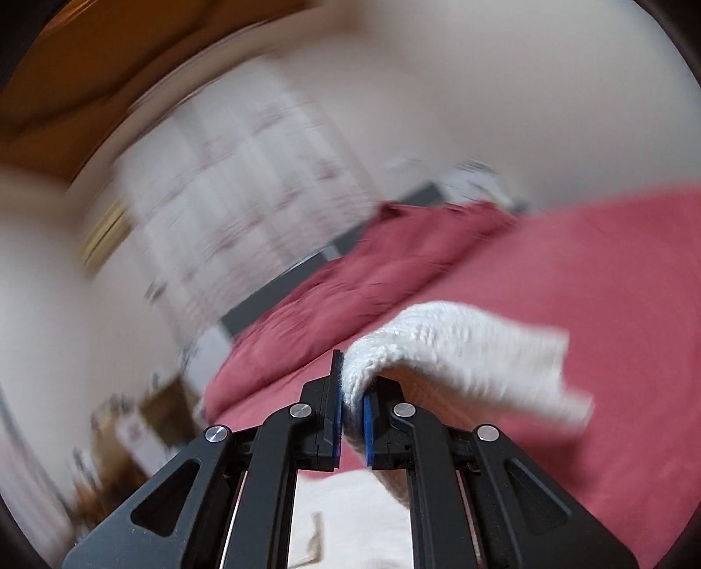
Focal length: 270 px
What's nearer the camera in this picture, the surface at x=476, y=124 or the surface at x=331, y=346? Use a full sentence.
In this photo, of the surface at x=476, y=124 and the surface at x=331, y=346, the one closer to the camera is the surface at x=331, y=346.
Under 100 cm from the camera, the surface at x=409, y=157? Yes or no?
No
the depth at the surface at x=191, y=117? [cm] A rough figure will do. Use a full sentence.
The scene depth at the surface at x=191, y=117 is 163 cm.
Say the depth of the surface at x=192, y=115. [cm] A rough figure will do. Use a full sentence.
The z-distance from the camera to the surface at x=192, y=115 is 163 cm.
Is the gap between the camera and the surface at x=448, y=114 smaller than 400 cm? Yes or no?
Yes
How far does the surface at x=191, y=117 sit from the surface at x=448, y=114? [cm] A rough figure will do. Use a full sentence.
The surface at x=448, y=114 and the surface at x=191, y=117 are 220 cm apart.
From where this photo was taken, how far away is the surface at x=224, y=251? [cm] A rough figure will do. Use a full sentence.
The range from the camera to the surface at x=224, y=251 is 178 cm.
